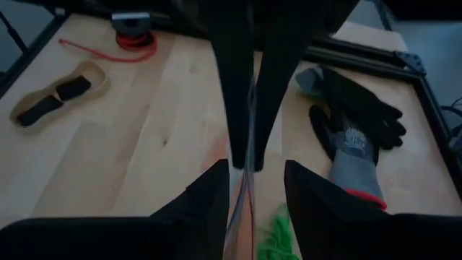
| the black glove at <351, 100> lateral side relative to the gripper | Right. |
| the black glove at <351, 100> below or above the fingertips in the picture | Above. |
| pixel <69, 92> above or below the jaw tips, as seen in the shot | Above. |
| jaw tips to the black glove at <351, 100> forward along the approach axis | 11.6 in. |
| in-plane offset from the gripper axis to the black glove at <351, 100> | 7.5 in to the right, then 1.4 in down. |
